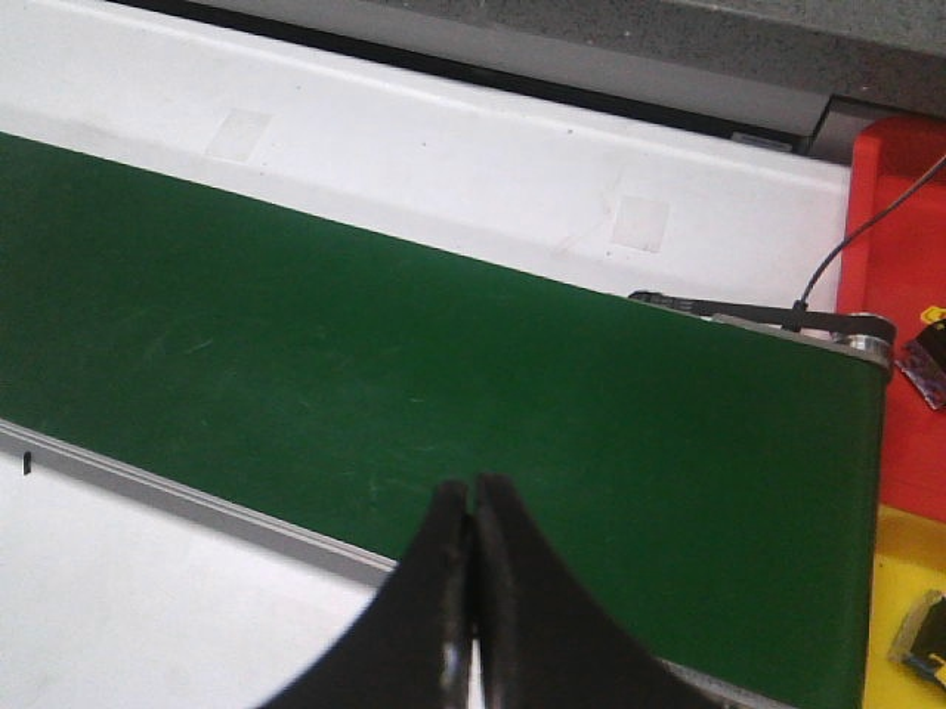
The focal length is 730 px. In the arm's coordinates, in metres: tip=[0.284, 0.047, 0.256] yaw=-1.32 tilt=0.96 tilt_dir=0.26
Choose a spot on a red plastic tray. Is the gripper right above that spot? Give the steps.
Red plastic tray: at (892, 269)
Spot straight below the gripper: (494, 700)
Offset right in the image ≈ 0.236 m
Offset up in the image ≈ 0.229 m
Image right, in the arm's axes = (cos(yaw), sin(yaw)) = (cos(-1.32), sin(-1.32)) = (0.248, -0.969)
Image up, in the arm's axes = (-sin(yaw), cos(yaw)) = (0.969, 0.248)
Move = offset right × image right + offset up × image up = 0.236 × (0.248, -0.969) + 0.229 × (0.969, 0.248) = (0.280, -0.172) m
Goal = tip + move = (0.284, 0.047) + (0.280, -0.172) = (0.564, -0.125) m
Distance to move = √(0.280² + (-0.172)²) = 0.329 m
Lined up (within 0.02 m)? 0.329 ≥ 0.02, so no
